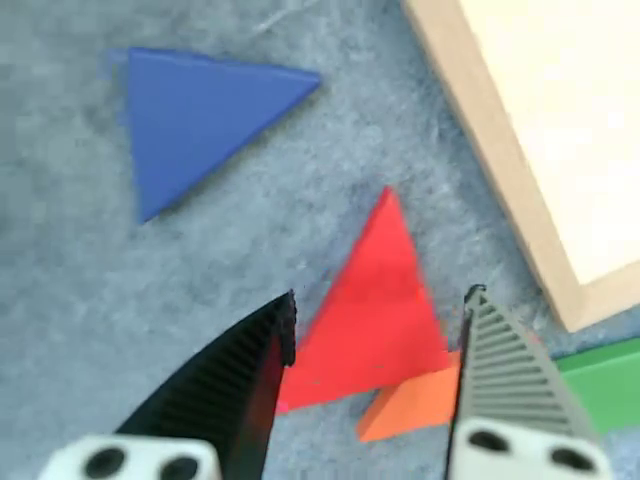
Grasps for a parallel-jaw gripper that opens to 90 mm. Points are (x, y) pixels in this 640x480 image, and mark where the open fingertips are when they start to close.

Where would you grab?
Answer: [[53, 54], [300, 189]]

